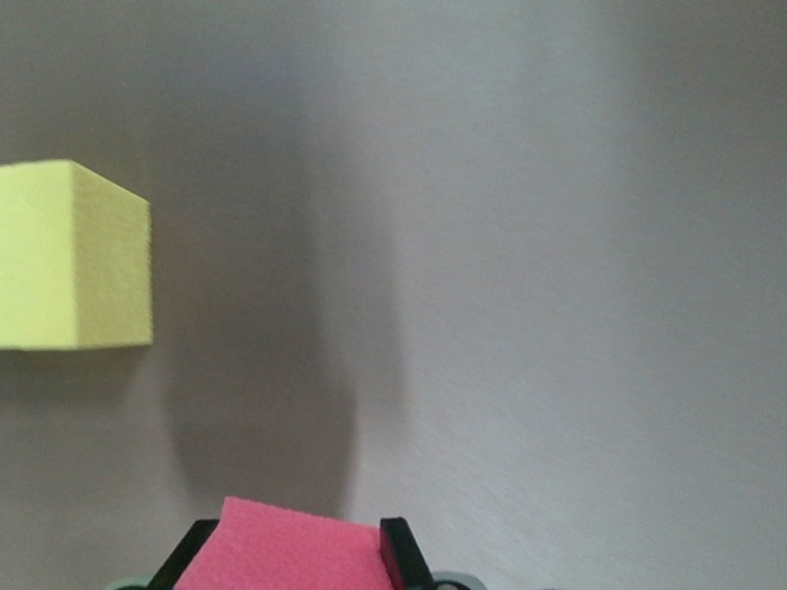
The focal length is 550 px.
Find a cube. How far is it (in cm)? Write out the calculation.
Position in the image: (24, 255)
Opposite edges: (15, 164), (20, 348)
Size in pixels = √((20 − 15)² + (348 − 164)²) = 184 px
True size ≈ 5.8 cm
Distance = focal length × true size / size in pixels = 550 × 5.8 / 184 = 17.3 cm
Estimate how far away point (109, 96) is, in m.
0.230
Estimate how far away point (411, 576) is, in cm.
12.3
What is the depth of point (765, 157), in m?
0.216
